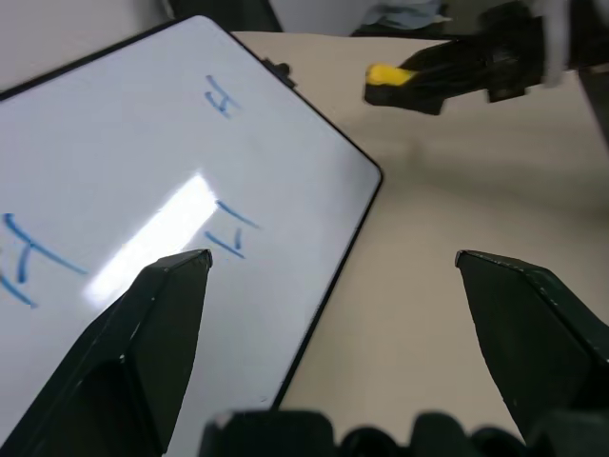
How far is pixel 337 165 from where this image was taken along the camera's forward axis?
0.954 ft

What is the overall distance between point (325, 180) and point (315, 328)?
112mm

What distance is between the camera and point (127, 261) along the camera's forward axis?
17.4cm

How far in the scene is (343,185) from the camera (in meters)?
0.284

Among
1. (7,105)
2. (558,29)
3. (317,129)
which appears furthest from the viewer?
(317,129)

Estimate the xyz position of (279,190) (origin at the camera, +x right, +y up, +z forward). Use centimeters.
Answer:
(-1.7, 2.6, 24.7)

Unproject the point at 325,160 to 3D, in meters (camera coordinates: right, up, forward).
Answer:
(0.016, 0.053, 0.287)

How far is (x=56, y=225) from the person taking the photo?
164mm

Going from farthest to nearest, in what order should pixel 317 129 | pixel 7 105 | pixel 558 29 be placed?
pixel 317 129 → pixel 558 29 → pixel 7 105

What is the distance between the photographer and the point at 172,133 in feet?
0.723

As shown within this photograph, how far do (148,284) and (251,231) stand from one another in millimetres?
148

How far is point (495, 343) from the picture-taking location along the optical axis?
0.276ft

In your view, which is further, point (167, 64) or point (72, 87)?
point (167, 64)

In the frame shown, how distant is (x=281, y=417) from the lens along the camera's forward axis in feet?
0.169

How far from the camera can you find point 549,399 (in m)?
0.066

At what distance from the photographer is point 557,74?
243mm

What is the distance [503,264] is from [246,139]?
0.655ft

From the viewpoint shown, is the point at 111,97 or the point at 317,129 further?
the point at 317,129

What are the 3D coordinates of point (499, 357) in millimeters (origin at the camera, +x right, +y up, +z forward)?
(43, -28, 82)

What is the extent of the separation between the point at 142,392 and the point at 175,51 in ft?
0.808

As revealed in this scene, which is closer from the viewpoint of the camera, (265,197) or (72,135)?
(72,135)

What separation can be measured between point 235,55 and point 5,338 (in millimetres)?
234

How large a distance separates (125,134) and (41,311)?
0.332 ft
